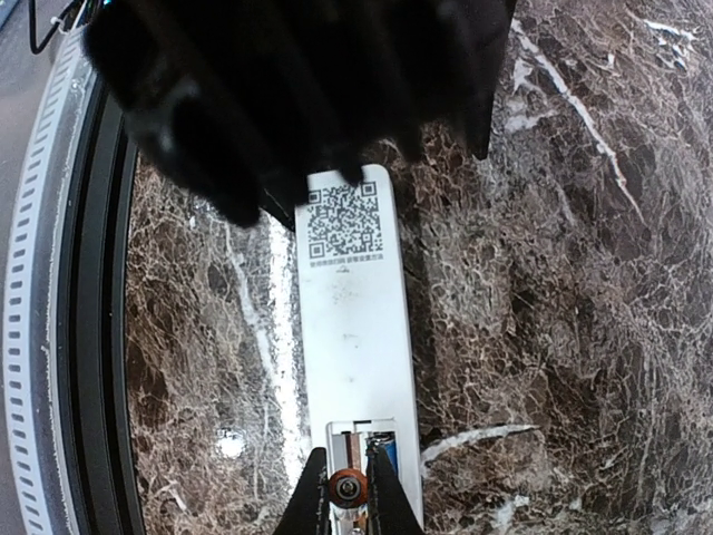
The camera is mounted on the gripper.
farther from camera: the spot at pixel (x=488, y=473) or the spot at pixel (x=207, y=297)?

The spot at pixel (x=207, y=297)

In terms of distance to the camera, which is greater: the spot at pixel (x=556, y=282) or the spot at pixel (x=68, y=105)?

The spot at pixel (x=68, y=105)

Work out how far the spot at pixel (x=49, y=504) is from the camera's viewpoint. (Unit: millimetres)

155mm

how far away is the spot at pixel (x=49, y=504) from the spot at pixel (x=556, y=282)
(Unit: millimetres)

301mm

